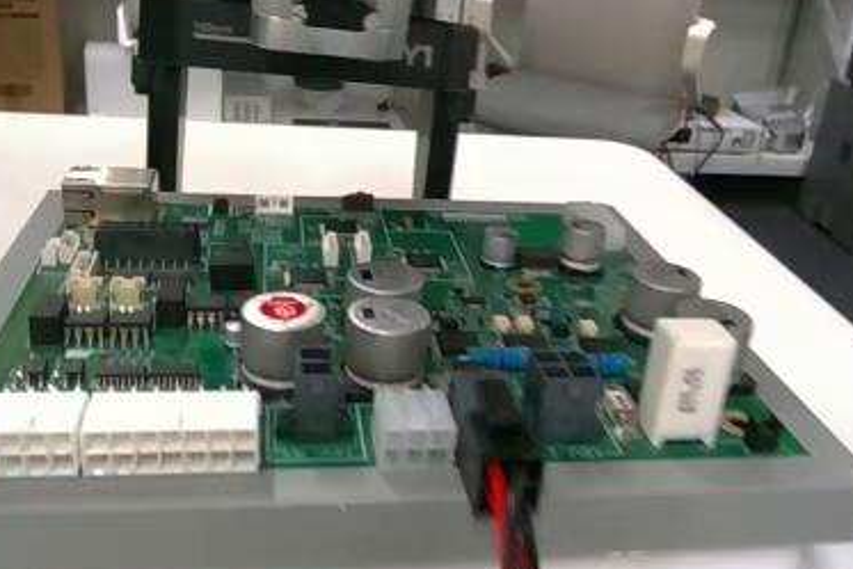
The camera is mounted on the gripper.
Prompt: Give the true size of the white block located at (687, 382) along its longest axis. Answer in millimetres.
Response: 26 millimetres.

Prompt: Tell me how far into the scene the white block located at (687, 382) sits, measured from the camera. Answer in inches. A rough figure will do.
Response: 7 inches.

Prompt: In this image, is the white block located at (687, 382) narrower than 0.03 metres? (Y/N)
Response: Y.

